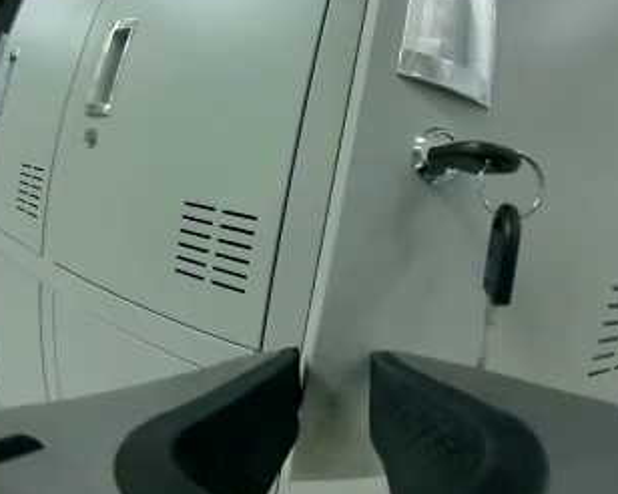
Query: Work out how far the point at (211,129) is from the camera's viewpoint. I need it in millimeters. Format: JSON
Result: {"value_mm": 226}
Query: Does the point at (287,245) lie beyond 90 millimetres of the camera? Format: JSON
Result: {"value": true}
Query: Say the depth of the point at (207,75). I need it in millimeters. Format: JSON
Result: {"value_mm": 225}
